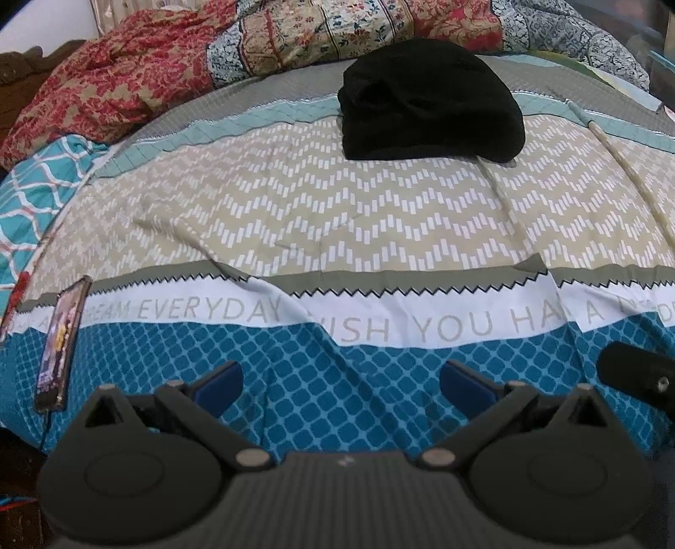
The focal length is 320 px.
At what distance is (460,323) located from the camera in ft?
0.645

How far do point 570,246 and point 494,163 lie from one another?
0.121 metres

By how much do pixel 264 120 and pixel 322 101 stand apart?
93 millimetres

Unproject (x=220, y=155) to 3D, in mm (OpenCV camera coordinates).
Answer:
(-167, -182, 369)

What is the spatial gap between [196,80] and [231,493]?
2.462ft

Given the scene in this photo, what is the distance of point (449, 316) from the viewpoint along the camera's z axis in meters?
0.201

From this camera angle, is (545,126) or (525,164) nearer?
(525,164)

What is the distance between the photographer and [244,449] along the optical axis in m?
0.063

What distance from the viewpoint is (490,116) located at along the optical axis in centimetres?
24.6

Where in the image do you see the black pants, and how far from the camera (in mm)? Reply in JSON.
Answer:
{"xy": [430, 104], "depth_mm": 266}

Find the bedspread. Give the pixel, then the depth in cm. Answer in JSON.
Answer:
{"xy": [338, 220], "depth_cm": 26.2}

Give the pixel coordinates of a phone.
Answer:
(61,342)

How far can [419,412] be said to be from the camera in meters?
0.166

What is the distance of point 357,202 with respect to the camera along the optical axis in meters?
0.273

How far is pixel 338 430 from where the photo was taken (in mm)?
168

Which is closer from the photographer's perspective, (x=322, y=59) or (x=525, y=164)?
(x=525, y=164)

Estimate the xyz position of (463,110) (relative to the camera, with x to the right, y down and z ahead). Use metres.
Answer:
(0.113, -0.175, 0.252)

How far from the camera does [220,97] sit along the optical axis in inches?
20.35

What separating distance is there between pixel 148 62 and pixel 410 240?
80.8cm
